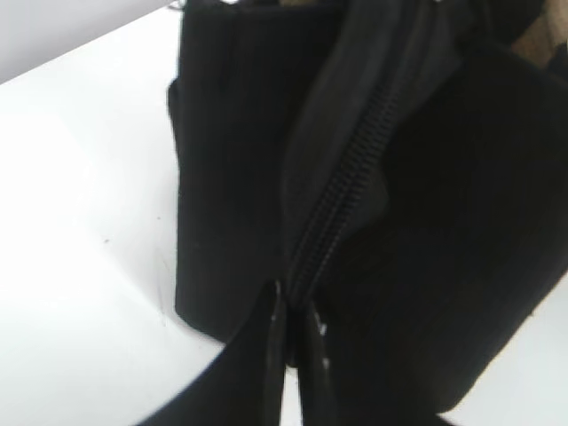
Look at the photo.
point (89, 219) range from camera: 23 centimetres
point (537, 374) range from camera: 20 centimetres
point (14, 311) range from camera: 20 centimetres
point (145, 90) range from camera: 28 centimetres
